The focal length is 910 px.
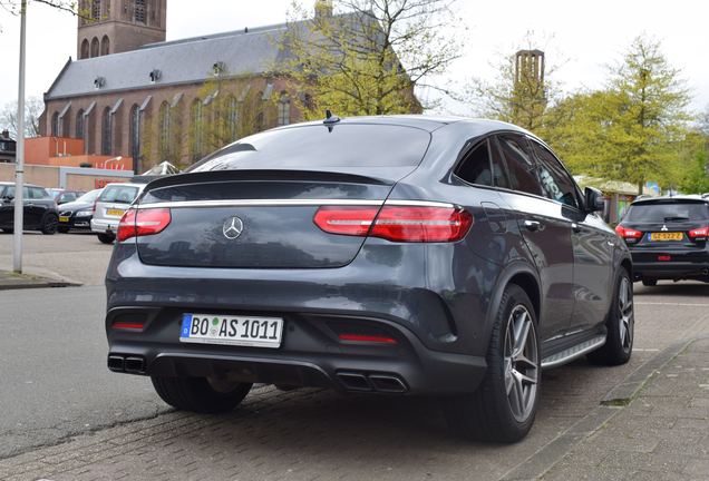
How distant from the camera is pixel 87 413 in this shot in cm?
526

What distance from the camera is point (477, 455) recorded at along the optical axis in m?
4.34

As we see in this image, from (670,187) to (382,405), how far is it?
4941 centimetres

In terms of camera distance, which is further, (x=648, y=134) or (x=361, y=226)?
(x=648, y=134)

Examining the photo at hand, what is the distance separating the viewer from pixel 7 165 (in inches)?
2660

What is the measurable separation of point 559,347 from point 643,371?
99 centimetres

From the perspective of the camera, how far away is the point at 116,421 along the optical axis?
5098mm

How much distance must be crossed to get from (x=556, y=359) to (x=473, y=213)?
144 centimetres

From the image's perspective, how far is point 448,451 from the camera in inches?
175

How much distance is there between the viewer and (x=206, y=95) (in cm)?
7438

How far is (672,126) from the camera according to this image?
1741 inches

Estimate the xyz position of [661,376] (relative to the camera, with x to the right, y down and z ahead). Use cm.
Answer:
(198, 88, 588)

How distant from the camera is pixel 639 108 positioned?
43.9m

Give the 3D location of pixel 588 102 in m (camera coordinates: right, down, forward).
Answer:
(11.24, -6.62, 44.00)

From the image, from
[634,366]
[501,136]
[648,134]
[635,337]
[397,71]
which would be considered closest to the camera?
[501,136]

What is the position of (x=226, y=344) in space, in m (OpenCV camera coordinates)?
(-0.58, 0.47, 4.14)

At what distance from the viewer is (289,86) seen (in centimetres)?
3369

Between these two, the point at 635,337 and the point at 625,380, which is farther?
the point at 635,337

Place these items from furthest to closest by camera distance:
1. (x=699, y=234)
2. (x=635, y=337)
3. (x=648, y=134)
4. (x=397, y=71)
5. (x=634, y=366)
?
(x=648, y=134) > (x=397, y=71) > (x=699, y=234) > (x=635, y=337) > (x=634, y=366)

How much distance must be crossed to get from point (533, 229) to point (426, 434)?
1.25 metres

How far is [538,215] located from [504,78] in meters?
40.1

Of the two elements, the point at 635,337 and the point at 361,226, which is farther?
the point at 635,337

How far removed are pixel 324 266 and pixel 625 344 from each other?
3.80 metres
